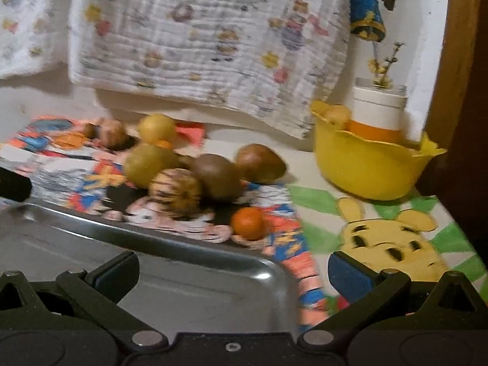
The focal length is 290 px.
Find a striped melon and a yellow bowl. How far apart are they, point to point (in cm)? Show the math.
Striped melon: pixel (176, 190), depth ≈ 28.9 cm
Yellow bowl: pixel (372, 170), depth ≈ 34.9 cm
Difference in the image plane ≈ 23.7 cm
Depth difference = 34.9 - 28.9 = 6.0 cm
Total distance = √(difference in the image plane² + depth difference²) = √(23.7² + 6.0²) = 24.4 cm
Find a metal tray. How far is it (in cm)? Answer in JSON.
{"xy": [194, 285], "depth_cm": 22.6}
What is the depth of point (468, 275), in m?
0.250
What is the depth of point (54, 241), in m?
0.239
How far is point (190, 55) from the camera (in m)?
0.442
